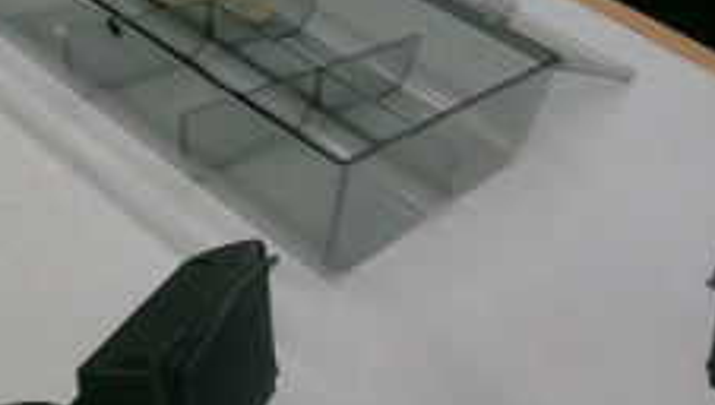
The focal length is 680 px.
Q1. What's the depth of the surface at (166, 153) in this frame?
A1. 9.3 in

Q2. Tell me which of the surface at (251, 188) and the surface at (128, 362) is more distant from the lens.
A2. the surface at (251, 188)

Q3. Which is the more faraway one, the surface at (71, 317) or the surface at (491, 102)?
A3. the surface at (491, 102)

Q4. Depth estimate for the surface at (109, 194), please.
A4. 8.7 in

Q5. How much distance lies between the surface at (109, 194) and the surface at (166, 153), point to point?
A5. 1.0 in

